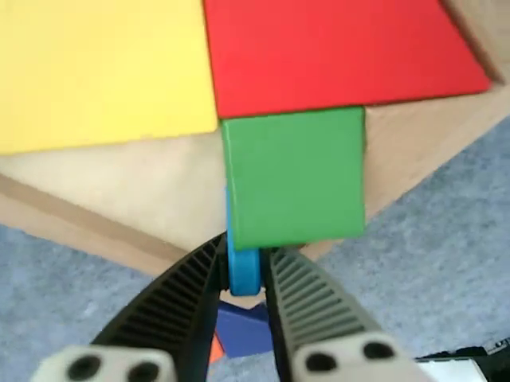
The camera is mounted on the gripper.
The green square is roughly 3.6 cm across.
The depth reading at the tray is 10.4 cm.
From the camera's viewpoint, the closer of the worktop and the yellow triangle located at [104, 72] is the yellow triangle.
